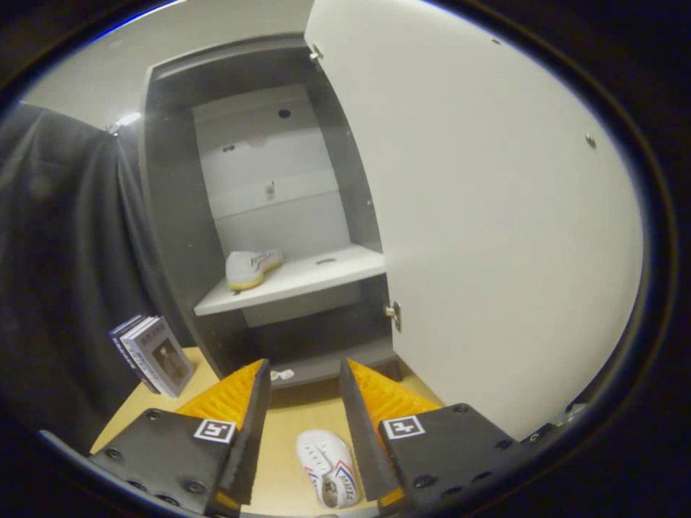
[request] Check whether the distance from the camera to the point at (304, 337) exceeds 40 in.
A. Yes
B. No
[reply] B
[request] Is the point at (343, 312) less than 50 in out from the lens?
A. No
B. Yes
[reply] B
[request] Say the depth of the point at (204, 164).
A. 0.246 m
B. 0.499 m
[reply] B
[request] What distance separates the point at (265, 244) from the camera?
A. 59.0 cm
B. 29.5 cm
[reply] A
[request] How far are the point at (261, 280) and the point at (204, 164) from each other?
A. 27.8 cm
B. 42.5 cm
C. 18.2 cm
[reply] B
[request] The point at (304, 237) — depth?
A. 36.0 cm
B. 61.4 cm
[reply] B
